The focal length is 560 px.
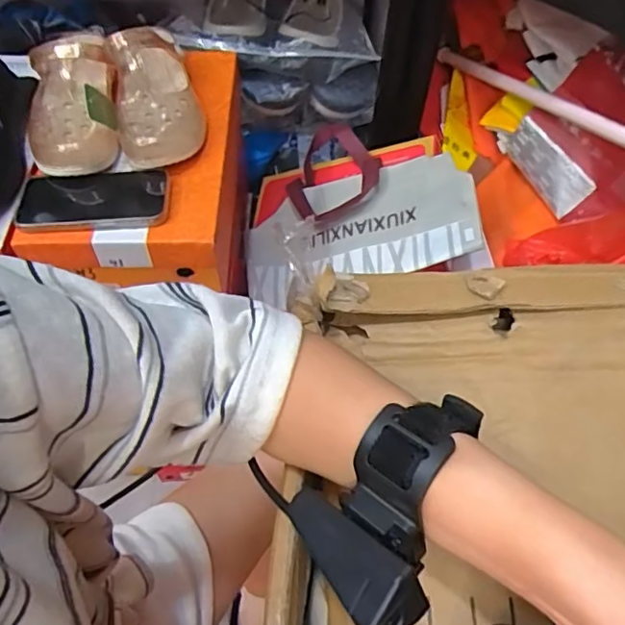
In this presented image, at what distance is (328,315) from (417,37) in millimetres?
540

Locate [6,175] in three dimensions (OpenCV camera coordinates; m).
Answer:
(-0.314, -0.141, 0.579)

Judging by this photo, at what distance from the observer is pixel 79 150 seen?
55.6 centimetres

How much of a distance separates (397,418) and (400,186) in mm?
526

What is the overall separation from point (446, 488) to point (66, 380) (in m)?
0.159

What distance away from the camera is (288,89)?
0.779m

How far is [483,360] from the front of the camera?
1.149 feet

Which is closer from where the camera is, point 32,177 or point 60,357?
point 60,357

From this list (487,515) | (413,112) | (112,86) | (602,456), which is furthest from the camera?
(413,112)

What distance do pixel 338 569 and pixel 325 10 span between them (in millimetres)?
752

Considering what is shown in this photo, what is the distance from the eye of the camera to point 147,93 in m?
0.581

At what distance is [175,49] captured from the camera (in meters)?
0.636

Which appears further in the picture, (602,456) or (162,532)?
(162,532)

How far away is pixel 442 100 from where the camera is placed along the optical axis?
908 millimetres

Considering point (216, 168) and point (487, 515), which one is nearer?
point (487, 515)

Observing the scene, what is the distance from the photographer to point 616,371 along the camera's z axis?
345 mm

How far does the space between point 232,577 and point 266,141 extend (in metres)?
0.633

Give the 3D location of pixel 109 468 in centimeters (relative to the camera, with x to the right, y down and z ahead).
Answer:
(-10.2, 7.8, 28.2)

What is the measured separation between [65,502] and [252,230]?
0.553 metres

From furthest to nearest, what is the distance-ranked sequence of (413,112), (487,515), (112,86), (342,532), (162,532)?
(413,112) > (112,86) > (162,532) > (342,532) > (487,515)

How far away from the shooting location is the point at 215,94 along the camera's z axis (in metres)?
0.654

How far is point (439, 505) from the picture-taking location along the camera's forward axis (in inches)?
8.92

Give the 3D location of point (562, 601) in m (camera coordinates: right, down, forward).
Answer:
(0.087, 0.101, 0.197)
